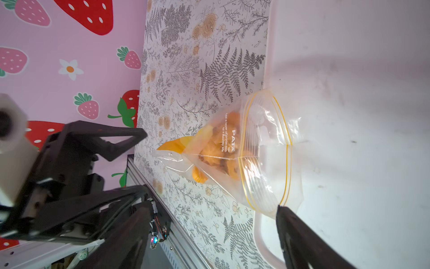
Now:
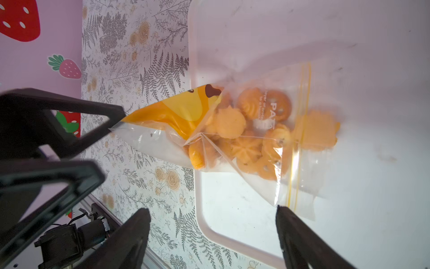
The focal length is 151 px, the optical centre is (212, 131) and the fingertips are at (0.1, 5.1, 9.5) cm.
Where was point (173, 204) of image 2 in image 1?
[224, 209]
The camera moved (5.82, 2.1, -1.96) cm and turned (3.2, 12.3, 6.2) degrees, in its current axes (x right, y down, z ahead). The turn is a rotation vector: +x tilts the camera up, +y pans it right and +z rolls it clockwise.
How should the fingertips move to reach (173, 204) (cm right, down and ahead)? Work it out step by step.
Match in image 1: (224, 209)
Lens distortion: small
With the camera's turn undone = (224, 209) rotated by (-3.2, -12.3, -6.2) degrees = (200, 220)
Disparity in x = 200 - 173 = 27 px
Pixels from centre = 200 - 212 = -12 px
Depth = (focal length * move right - pixels from centre * move ahead) / disparity = (151 * 5.82 - (-12) * (-1.96)) / 27 = (878.82 - 23.52) / 27 = 855.3 / 27 = 31.7 cm
Right of the camera ≈ -8.1 cm
Down from the camera ≈ 14.2 cm
From the fingertips = (right, down, depth) - fingertips = (-8.1, 14.2, 31.7) - (0.1, 5.1, 9.5) = (-8.2, 9.1, 22.2) cm
Between the fingers? no
